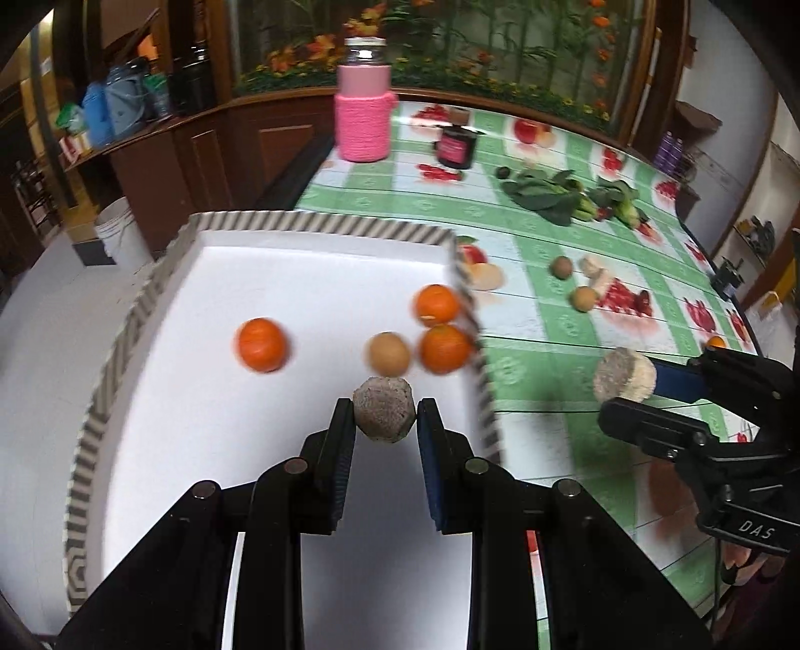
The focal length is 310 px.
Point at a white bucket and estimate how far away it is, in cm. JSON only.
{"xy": [126, 256], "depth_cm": 121.0}
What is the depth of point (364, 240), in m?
0.240
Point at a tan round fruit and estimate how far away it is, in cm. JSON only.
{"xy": [387, 350], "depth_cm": 17.6}
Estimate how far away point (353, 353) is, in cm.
19.5
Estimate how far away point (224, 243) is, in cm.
23.6
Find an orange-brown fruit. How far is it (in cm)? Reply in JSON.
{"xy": [262, 346], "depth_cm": 16.4}
